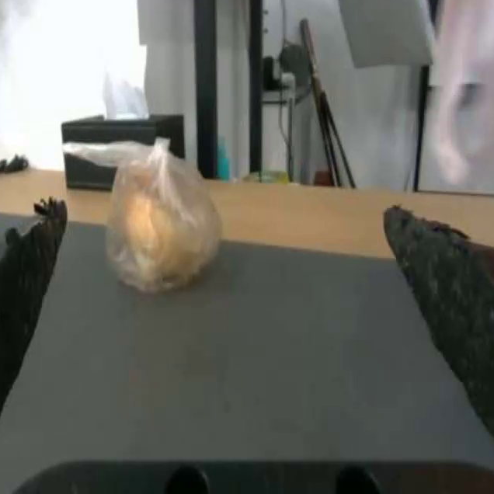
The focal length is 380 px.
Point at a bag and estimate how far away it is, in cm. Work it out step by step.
Location: (159, 225)
Endpoints: (106, 222), (204, 182)
Apparent size = √((204 − 106)² + (222 − 182)²) = 106 px
Real size ≈ 10.0 cm
Depth = focal length × real size ÷ apparent size = 380 × 10.0 ÷ 106 = 35.8 cm
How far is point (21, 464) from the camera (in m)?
0.224
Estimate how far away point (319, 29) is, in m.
2.617
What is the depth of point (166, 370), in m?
0.284
